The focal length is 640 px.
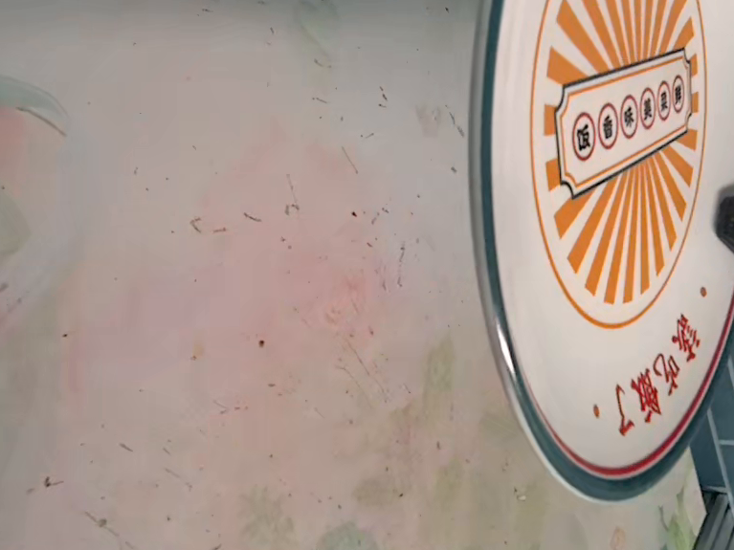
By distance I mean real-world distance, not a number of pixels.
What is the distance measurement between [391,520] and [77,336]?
19.8 centimetres

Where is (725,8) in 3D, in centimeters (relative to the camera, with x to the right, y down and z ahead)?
(12.0, -8.3, 19.0)

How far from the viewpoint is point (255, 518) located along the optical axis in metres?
0.332

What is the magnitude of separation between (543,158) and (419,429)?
0.973 ft

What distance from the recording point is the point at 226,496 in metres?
0.324

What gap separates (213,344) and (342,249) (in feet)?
0.307

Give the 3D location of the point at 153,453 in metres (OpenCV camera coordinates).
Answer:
(-0.086, 0.069, 0.304)

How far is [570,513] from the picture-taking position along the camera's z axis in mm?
523

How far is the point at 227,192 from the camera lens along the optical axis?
341 millimetres

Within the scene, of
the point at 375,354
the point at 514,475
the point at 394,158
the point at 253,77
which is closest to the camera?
the point at 253,77

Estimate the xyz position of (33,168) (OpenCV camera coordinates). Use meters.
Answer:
(-0.128, -0.041, 0.284)

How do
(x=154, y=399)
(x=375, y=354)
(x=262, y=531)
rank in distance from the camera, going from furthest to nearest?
1. (x=375, y=354)
2. (x=262, y=531)
3. (x=154, y=399)

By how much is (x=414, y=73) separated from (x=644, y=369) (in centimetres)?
31.4

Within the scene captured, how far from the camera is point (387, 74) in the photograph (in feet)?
1.414

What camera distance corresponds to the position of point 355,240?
39.5 centimetres

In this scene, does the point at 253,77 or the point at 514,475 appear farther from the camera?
the point at 514,475

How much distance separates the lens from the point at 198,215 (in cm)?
33.0

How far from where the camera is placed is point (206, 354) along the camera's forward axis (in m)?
0.325

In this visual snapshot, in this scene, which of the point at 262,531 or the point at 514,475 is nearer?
the point at 262,531

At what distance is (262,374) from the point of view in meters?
0.343

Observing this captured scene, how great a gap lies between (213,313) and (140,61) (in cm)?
11.5

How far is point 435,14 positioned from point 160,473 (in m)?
0.342
